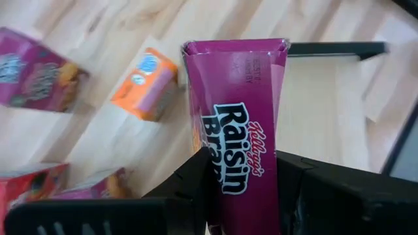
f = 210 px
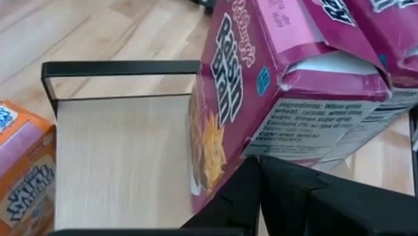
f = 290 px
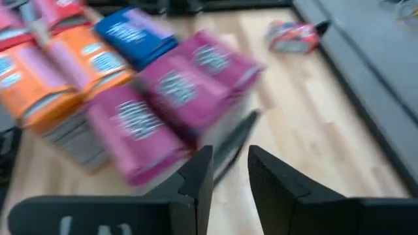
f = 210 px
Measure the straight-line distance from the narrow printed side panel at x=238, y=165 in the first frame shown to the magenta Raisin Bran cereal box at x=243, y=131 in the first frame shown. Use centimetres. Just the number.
1.2
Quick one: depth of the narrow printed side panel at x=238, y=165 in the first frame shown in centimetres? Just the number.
7.1
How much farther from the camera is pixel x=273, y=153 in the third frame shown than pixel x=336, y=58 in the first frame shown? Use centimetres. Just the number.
20.5
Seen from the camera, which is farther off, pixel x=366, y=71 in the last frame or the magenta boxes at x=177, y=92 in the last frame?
pixel x=366, y=71 in the last frame
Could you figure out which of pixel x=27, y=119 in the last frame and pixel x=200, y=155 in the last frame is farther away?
pixel x=27, y=119 in the last frame
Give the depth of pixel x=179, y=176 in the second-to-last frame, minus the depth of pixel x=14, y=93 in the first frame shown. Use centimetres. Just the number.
-3.4
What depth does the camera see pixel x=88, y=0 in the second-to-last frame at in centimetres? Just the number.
47.4
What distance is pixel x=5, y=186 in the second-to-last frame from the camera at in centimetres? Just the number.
19.5
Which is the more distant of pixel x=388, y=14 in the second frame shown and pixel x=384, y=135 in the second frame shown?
pixel x=384, y=135 in the second frame shown
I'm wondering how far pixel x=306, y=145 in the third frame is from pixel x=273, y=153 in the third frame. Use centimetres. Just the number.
8.0
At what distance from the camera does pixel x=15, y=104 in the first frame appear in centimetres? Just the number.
22.3
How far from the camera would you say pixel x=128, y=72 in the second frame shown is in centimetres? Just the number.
18.0
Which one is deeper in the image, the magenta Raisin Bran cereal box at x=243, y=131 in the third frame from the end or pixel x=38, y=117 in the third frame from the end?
pixel x=38, y=117 in the third frame from the end
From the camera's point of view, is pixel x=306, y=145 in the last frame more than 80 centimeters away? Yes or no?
no
